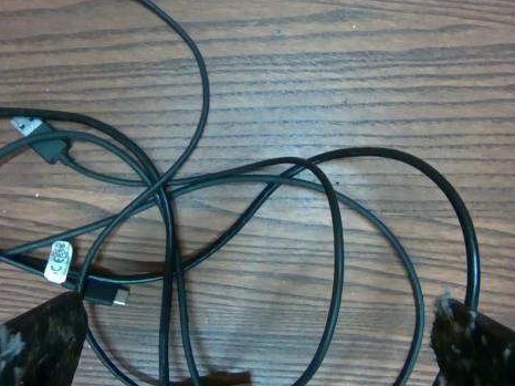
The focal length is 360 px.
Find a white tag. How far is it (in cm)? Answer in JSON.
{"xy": [61, 248], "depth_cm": 18.9}
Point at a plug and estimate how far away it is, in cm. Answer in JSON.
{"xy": [52, 149], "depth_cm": 19.3}
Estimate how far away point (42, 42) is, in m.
0.199
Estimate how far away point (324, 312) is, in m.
0.207
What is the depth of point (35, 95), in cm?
19.8
